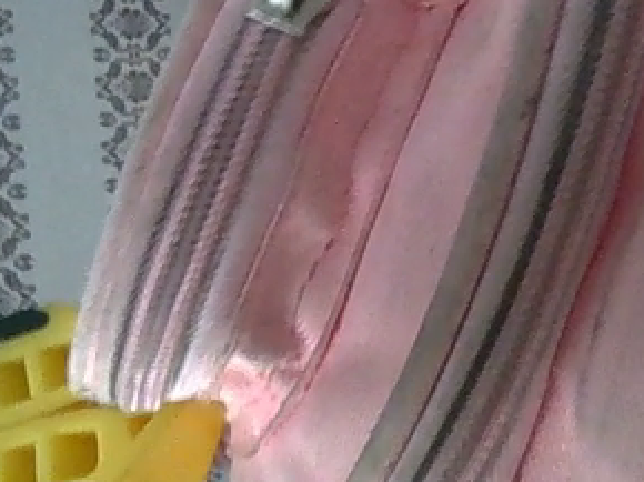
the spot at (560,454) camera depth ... 9.9 cm.
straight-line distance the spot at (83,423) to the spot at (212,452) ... 2.9 cm.
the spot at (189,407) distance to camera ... 19.9 cm.
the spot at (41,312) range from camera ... 21.4 cm.
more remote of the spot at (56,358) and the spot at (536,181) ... The spot at (56,358).
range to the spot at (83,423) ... 20.0 cm.
